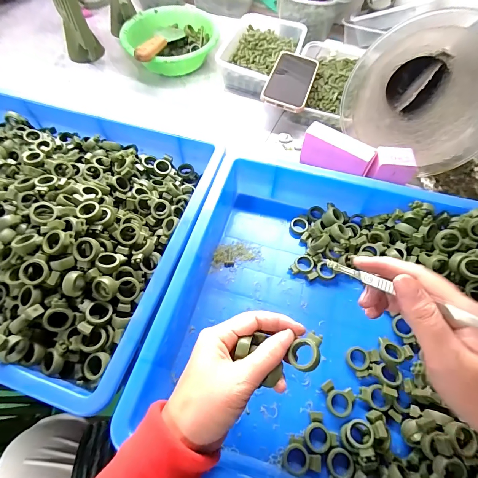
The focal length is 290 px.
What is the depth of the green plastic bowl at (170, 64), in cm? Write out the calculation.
Edges: (119, 38), (218, 38)
Actual span parallel to the image plane ~ 21.9 cm
Span in pixels = 218 - 119 = 99 px
Distance = focal length * actual span / span in pixels = 290 * 21.9 / 99 = 64.2 cm
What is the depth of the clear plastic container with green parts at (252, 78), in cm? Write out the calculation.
Edges: (281, 19), (230, 90)
Actual span parallel to the image plane ~ 19.2 cm
Span in pixels = sqrt((281 - 230)**2 + (90 - 19)**2) = 87 px
Distance = focal length * actual span / span in pixels = 290 * 19.2 / 87 = 64.0 cm
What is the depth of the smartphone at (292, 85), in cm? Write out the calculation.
Edges: (299, 55), (280, 107)
Actual span parallel to the image plane ~ 10.4 cm
Span in pixels = sqrt((299 - 280)**2 + (107 - 55)**2) = 55 px
Distance = focal length * actual span / span in pixels = 290 * 10.4 / 55 = 54.8 cm
